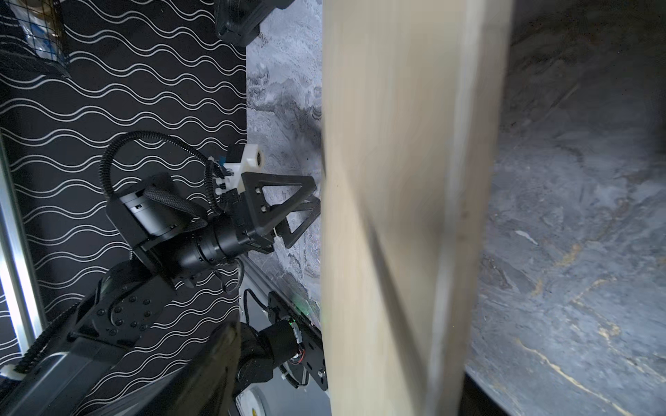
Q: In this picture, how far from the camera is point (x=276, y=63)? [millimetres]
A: 408
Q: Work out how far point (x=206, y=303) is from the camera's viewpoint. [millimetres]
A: 617
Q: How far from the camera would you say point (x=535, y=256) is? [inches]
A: 6.9
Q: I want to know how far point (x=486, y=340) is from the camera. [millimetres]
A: 204
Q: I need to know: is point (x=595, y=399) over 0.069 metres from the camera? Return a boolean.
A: true
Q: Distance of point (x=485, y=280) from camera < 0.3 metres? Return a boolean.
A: true
